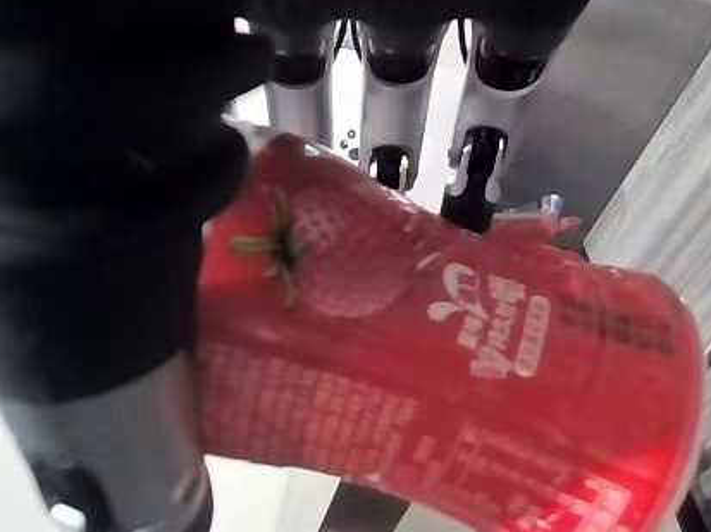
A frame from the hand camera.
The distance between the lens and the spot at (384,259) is 0.093 m.
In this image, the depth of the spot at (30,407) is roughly 0.060 m.
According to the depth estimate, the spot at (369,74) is 0.137 m from the camera.
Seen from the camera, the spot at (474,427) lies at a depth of 0.092 m.
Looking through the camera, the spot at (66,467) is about 0.067 m away.
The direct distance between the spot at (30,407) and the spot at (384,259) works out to 0.058 m.
